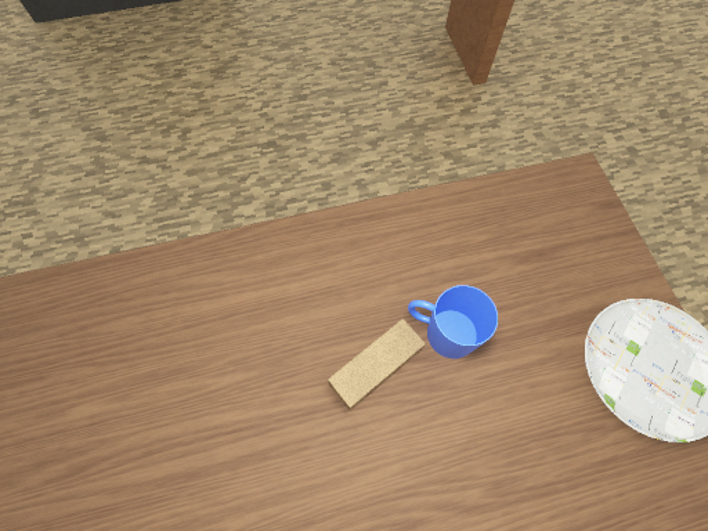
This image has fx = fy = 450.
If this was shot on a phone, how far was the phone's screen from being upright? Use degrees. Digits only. 66
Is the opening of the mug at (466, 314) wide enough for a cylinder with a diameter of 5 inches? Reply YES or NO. NO
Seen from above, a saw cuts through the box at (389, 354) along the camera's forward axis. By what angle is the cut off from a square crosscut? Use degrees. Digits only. 39
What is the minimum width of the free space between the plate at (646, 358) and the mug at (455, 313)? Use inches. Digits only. 6
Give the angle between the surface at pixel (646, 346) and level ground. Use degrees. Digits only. 0
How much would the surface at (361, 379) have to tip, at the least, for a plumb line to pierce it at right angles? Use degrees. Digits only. 0
